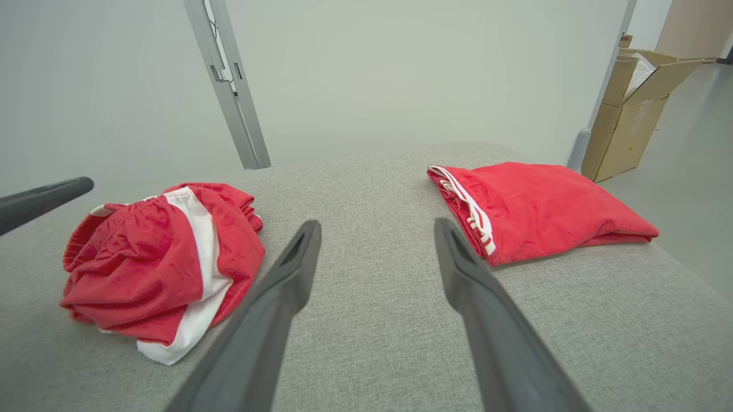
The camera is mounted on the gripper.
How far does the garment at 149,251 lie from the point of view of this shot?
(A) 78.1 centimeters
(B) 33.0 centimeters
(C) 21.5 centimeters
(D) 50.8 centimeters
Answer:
C
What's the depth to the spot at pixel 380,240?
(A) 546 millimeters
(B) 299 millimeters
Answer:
B
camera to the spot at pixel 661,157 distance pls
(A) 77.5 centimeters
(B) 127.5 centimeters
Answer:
B
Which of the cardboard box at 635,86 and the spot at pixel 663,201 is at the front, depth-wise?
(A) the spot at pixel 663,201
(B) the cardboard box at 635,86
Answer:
B
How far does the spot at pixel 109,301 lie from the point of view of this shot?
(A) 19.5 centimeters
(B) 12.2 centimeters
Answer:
A
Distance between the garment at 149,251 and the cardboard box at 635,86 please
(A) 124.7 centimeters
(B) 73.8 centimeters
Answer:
A
